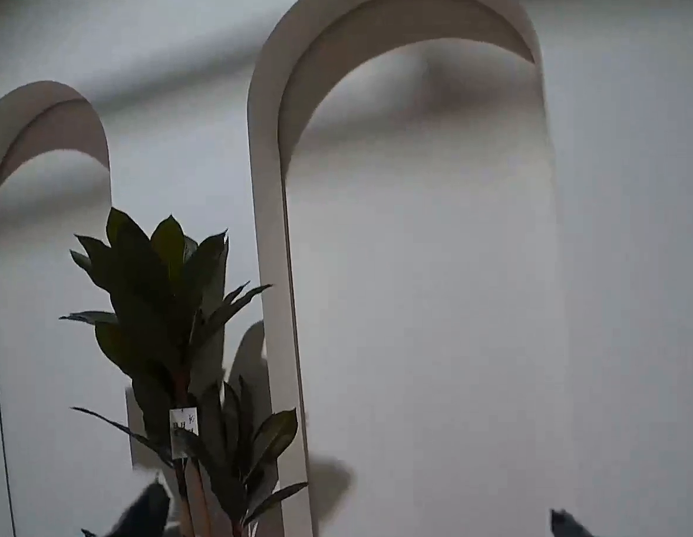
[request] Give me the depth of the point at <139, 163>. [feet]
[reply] 5.9 ft
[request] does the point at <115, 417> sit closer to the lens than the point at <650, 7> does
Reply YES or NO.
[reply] NO
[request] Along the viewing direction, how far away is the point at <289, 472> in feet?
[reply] 5.2 ft
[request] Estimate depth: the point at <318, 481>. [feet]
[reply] 5.5 ft
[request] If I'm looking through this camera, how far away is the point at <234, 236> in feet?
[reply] 5.4 ft
